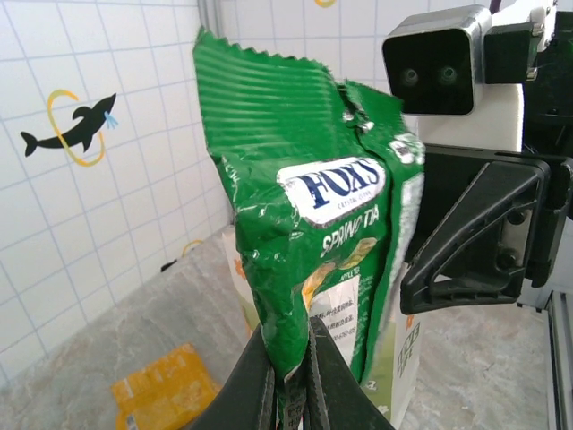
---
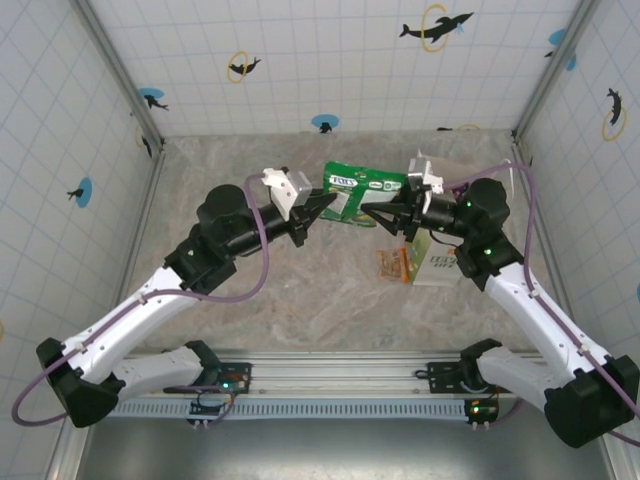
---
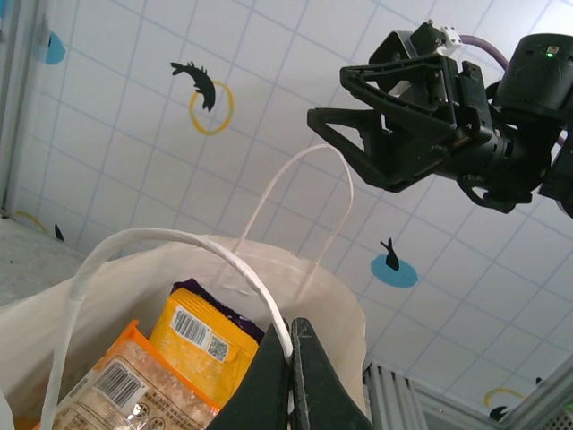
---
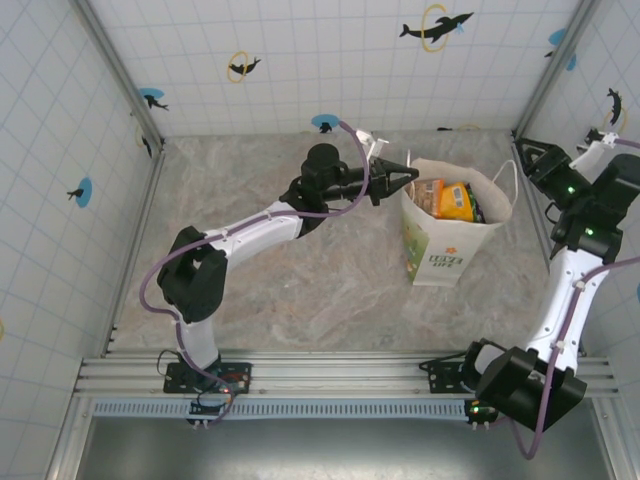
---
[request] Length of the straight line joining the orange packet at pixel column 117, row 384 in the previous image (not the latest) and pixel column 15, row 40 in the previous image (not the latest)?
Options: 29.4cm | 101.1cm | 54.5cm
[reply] 54.5cm
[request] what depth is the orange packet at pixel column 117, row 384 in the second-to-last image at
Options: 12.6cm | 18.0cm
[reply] 18.0cm
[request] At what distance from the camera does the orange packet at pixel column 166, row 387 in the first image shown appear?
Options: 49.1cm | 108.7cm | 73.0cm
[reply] 49.1cm
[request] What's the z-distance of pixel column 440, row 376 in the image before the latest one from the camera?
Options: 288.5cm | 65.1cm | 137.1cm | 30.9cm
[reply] 65.1cm
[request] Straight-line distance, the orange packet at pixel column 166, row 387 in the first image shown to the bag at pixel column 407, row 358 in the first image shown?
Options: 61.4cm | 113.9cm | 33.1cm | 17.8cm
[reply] 33.1cm
